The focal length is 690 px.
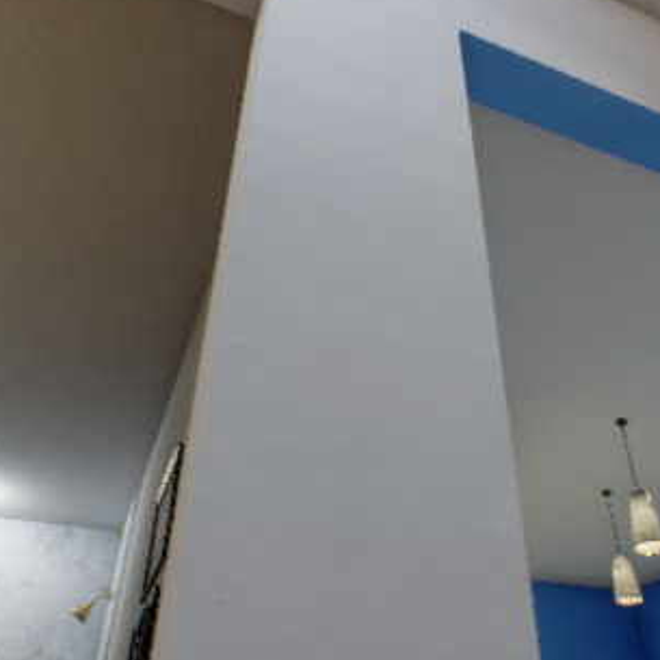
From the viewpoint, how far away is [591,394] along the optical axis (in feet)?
9.48

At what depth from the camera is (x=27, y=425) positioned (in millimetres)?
3236

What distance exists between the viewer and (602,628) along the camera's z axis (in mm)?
5002

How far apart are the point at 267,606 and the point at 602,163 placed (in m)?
1.72

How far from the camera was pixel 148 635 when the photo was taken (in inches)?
61.4

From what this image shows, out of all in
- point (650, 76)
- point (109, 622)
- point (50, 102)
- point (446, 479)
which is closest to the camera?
point (446, 479)

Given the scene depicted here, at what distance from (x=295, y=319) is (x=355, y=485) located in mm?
185

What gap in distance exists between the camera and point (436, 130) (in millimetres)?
990

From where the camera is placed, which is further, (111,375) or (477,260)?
(111,375)

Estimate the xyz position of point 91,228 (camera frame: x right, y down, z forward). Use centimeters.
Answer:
(-71, -31, 220)

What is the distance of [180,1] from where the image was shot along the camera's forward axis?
160 cm

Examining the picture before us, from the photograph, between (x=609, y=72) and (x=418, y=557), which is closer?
(x=418, y=557)

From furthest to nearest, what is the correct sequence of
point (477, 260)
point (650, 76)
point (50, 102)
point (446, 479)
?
point (50, 102) → point (650, 76) → point (477, 260) → point (446, 479)

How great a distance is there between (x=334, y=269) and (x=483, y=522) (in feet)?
1.03

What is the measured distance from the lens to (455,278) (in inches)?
32.7

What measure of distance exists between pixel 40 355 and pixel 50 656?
1.99 meters

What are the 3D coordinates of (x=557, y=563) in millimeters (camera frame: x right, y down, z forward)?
(1629, 1669, 4745)

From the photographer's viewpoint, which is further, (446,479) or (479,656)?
(446,479)

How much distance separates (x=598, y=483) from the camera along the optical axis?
3.63m

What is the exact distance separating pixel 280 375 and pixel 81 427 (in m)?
2.81

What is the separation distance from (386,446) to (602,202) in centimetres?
162

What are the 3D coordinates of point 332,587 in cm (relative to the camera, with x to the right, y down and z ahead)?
(0, 21, 57)

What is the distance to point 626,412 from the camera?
2999 millimetres
